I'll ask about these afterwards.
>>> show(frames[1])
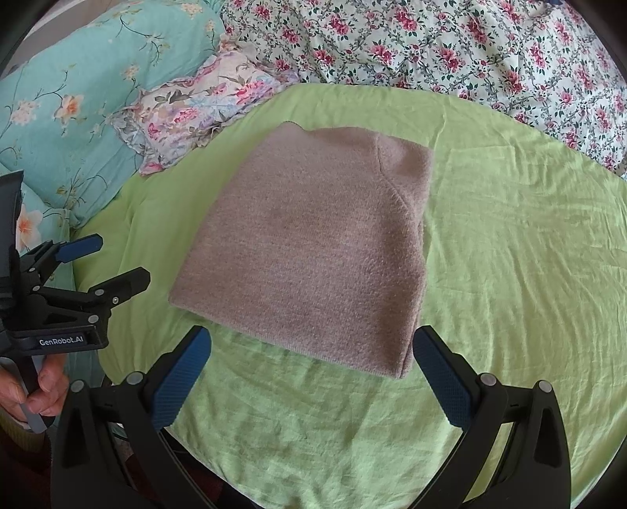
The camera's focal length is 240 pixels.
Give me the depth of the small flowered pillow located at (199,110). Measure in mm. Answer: 436 millimetres
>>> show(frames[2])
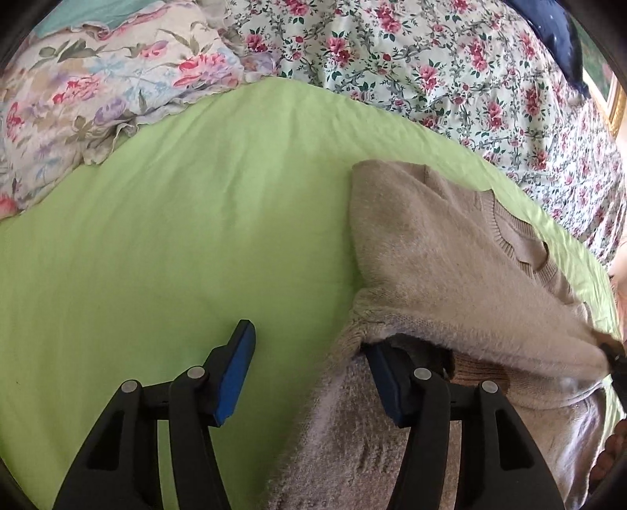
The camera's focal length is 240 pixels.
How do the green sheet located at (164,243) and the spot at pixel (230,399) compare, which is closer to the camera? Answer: the spot at pixel (230,399)
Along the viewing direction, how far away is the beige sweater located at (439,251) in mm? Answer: 143 millimetres
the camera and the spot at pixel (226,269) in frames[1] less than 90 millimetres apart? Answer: no
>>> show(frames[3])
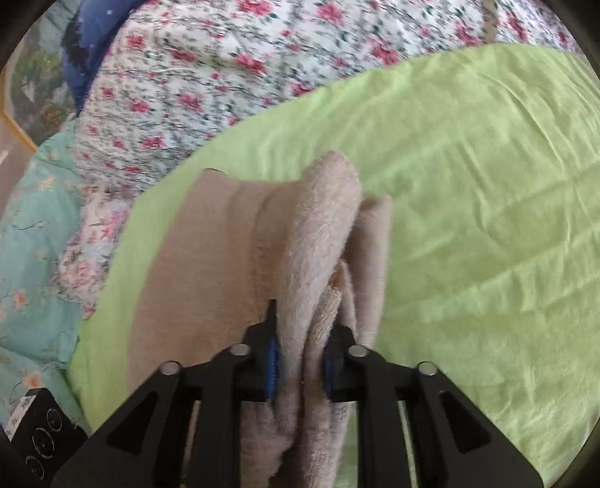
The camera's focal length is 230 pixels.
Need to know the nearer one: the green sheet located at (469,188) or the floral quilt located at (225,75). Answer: the green sheet
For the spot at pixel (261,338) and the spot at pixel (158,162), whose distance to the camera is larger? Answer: the spot at pixel (158,162)
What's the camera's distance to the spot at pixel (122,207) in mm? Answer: 551 millimetres
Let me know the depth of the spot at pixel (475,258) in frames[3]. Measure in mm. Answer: 103 millimetres
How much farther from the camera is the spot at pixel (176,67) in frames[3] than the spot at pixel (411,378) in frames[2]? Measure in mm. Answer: 184 millimetres
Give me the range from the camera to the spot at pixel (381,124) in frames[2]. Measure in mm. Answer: 276 millimetres
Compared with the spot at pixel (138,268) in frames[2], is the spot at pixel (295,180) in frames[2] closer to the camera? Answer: no
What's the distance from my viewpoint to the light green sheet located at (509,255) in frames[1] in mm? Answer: 207 millimetres
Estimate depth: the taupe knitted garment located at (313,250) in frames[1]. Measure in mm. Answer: 200 millimetres
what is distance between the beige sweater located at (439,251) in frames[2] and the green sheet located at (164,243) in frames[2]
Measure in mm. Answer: 173 millimetres
